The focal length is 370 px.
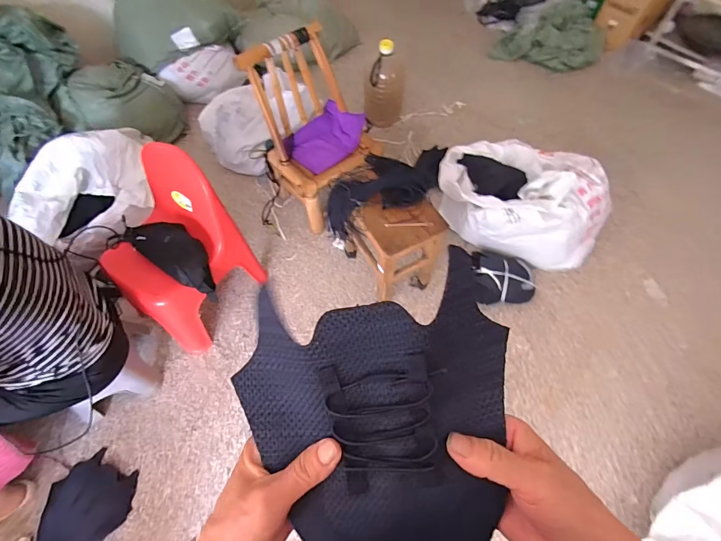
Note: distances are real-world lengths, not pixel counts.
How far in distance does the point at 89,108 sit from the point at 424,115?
1.556 meters

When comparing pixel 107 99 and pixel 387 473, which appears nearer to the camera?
pixel 387 473

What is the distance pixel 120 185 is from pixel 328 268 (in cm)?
82.9

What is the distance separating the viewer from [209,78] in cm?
187.5

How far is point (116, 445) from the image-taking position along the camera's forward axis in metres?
1.186

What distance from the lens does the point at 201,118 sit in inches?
65.03

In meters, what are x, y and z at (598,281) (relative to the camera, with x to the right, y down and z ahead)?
(0.970, 0.043, 1.513)

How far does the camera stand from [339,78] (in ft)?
6.946

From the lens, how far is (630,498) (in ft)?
3.690

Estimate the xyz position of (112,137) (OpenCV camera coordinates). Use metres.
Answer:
(-0.920, -0.494, 1.379)

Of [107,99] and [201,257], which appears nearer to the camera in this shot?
[201,257]

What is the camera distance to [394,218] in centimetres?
114.8

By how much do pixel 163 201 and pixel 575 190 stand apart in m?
1.408

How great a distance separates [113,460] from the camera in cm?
116.4

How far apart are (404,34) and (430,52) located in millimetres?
194

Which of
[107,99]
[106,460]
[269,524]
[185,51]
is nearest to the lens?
[269,524]

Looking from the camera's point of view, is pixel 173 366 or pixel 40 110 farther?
pixel 40 110

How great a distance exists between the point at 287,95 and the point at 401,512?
153.7cm

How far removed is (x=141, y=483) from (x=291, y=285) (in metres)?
0.787

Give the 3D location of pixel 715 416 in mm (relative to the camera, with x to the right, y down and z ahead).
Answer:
(1187, 489, 1242)

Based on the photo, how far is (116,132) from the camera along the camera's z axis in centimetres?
138.2

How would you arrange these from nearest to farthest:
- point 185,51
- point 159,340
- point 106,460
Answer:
point 106,460, point 159,340, point 185,51

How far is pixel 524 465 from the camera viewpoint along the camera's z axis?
9.59 inches
